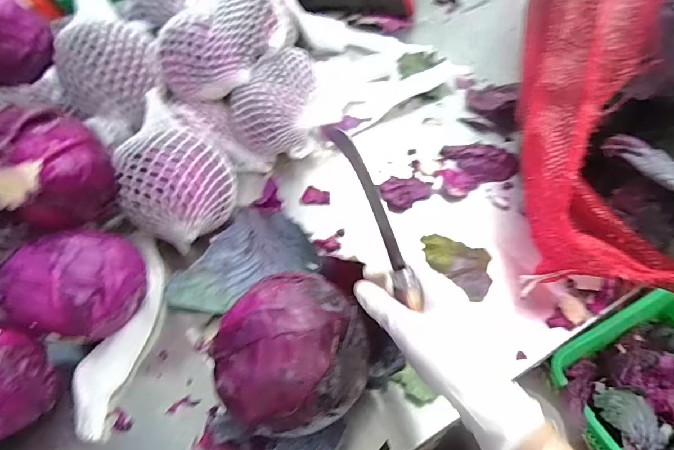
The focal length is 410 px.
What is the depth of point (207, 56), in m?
0.53
